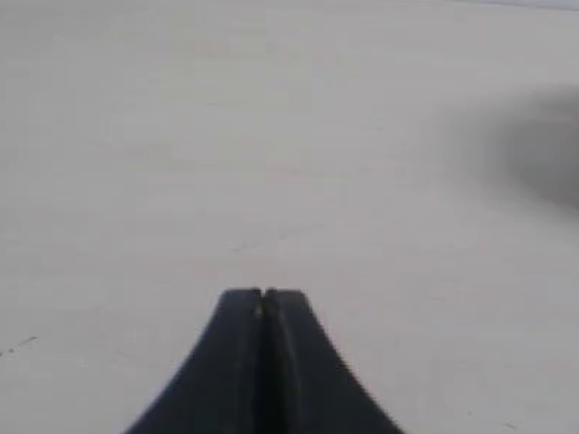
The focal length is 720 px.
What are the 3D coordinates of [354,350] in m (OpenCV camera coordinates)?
(0.029, 0.060, 0.338)

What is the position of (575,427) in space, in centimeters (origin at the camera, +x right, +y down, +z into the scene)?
(11.9, 8.7, 32.0)

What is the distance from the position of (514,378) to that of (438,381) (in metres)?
0.035

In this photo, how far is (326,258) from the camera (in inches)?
15.03

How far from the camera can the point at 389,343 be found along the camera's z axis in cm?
34.4

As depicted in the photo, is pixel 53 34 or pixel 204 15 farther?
pixel 204 15

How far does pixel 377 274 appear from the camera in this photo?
377mm

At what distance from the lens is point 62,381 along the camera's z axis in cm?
31.1

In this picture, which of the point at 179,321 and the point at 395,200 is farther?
the point at 395,200

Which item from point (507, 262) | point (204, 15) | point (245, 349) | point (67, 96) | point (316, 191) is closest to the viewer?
point (245, 349)

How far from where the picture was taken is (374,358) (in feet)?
1.103

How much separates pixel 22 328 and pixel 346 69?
1.022 feet

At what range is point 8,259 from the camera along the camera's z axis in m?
0.360

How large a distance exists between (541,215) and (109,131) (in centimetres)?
26.4

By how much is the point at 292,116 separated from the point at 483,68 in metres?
0.175

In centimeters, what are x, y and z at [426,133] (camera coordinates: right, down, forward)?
(9.1, -5.6, 48.3)

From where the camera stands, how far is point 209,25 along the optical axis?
57.9 centimetres

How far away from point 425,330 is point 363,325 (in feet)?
0.096

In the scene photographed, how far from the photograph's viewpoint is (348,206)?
41.6 centimetres

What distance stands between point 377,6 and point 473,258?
32.0cm

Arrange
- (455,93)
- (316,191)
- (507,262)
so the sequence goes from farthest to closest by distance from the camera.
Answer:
1. (455,93)
2. (316,191)
3. (507,262)

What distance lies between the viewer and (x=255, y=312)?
0.351 feet

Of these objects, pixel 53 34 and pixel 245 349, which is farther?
pixel 53 34
